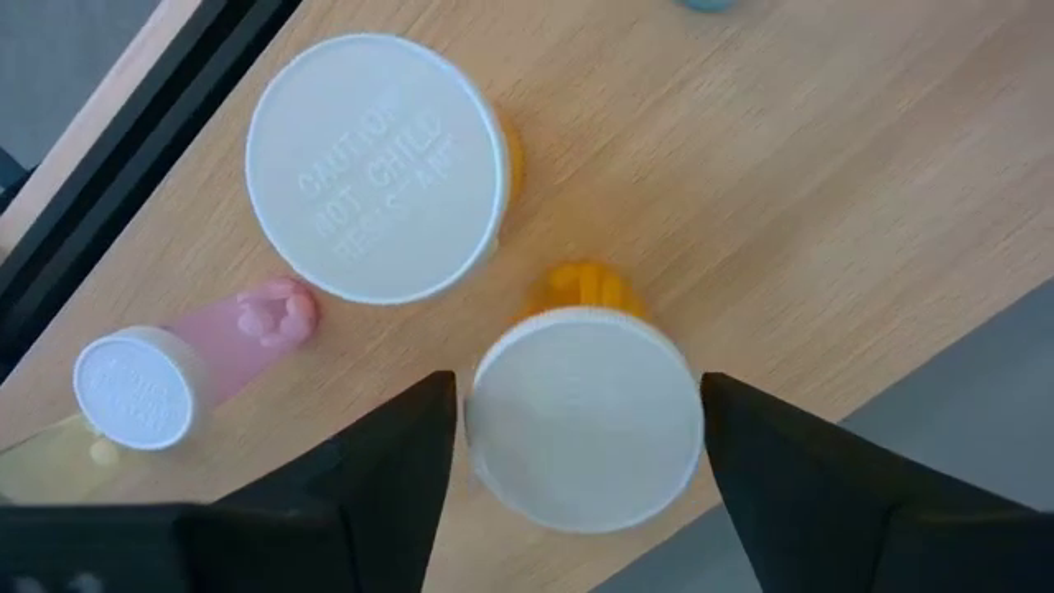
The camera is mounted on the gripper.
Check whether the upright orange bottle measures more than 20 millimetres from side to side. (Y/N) Y
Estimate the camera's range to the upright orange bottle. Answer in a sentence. The depth of the upright orange bottle is 98 millimetres.
